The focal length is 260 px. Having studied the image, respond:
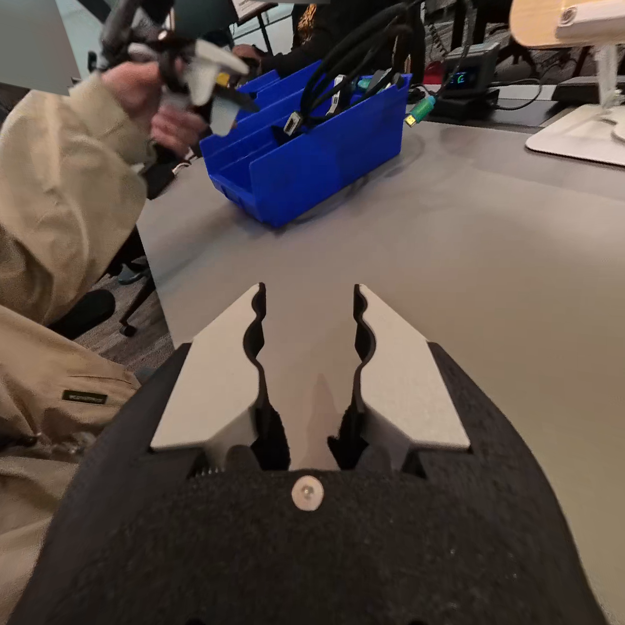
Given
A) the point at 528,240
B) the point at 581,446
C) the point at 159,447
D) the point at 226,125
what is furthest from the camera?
the point at 226,125

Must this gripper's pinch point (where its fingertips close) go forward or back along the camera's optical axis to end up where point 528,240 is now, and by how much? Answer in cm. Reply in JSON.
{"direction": "forward", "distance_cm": 11.5}

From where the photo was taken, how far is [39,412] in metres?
0.227

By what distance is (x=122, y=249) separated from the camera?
1044 millimetres

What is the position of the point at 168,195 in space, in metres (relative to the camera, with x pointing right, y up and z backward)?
(-0.349, 0.284, -0.634)

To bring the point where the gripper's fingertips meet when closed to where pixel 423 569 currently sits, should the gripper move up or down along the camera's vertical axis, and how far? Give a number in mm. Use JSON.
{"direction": "down", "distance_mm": 55}

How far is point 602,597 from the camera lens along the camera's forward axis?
0.404 feet

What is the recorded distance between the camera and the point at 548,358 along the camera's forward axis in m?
0.194

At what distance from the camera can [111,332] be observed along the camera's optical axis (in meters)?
1.473

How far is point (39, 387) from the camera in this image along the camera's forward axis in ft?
0.766

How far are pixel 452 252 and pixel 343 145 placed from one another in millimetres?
227

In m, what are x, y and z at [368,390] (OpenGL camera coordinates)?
(0.016, -0.022, -0.074)

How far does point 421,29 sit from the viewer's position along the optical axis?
41.16 inches

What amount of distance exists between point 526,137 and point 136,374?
0.675 metres

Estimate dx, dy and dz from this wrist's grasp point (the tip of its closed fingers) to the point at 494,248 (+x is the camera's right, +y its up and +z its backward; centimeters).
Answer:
(19.0, 5.1, -12.0)

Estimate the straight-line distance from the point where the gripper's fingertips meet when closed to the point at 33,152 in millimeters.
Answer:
384

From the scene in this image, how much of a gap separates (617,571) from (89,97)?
599mm

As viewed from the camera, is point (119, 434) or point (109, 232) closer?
point (119, 434)

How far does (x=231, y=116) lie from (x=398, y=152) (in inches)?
10.81

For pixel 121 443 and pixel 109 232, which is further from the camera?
pixel 109 232

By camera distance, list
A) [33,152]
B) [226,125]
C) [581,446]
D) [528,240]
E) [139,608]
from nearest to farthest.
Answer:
[139,608] < [581,446] < [528,240] < [33,152] < [226,125]

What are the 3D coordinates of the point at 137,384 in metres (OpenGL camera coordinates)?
(-0.218, -0.090, -0.327)

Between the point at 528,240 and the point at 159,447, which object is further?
the point at 528,240

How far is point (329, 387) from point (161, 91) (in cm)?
41.7

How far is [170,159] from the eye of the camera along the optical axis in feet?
1.205

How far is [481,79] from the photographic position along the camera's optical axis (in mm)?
436

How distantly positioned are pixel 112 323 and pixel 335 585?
189.0 cm
